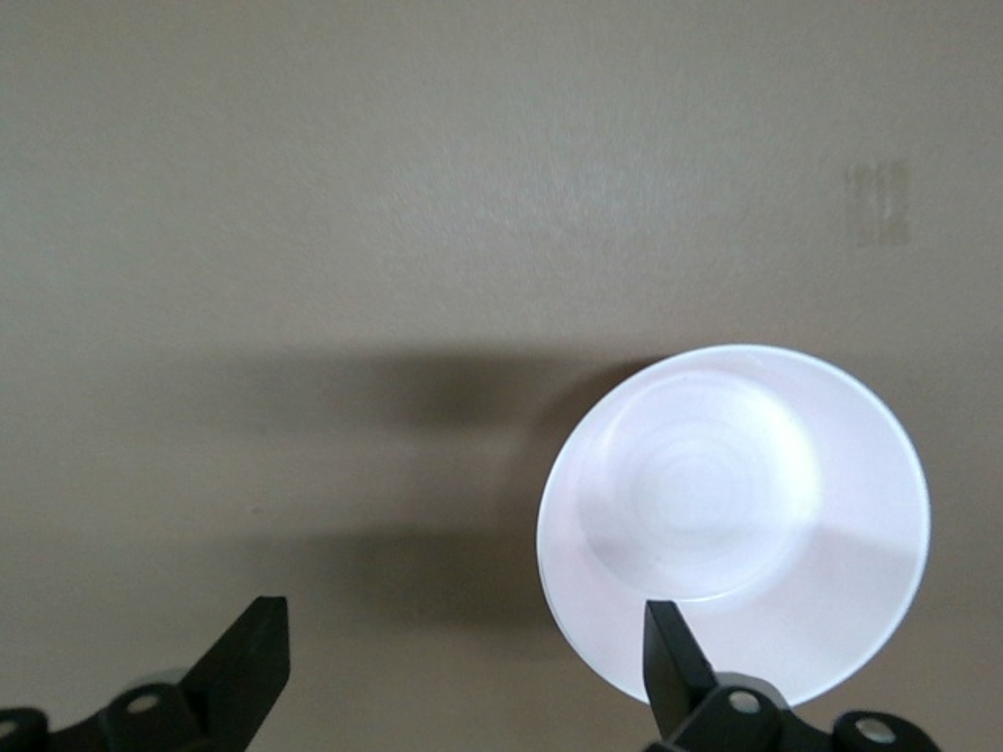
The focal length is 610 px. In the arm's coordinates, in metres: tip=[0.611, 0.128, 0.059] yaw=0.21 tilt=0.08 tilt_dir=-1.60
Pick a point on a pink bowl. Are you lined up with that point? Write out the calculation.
Pink bowl: at (735, 519)
Where the gripper would land: (482, 518)
Offset right in the image ≈ 0.095 m
Offset up in the image ≈ -0.001 m
Image right, in the arm's axes = (cos(yaw), sin(yaw)) = (cos(0.21), sin(0.21)) = (0.978, 0.208)
Image up, in the arm's axes = (-sin(yaw), cos(yaw)) = (-0.208, 0.978)
Move = offset right × image right + offset up × image up = 0.095 × (0.978, 0.208) + (-0.001) × (-0.208, 0.978) = (0.093, 0.019) m
Target = tip + move = (0.611, 0.128) + (0.093, 0.019) = (0.704, 0.147) m
Distance to move = √(0.093² + 0.019²) = 0.095 m
Lined up (within 0.02 m)? 0.095 ≥ 0.02, so no
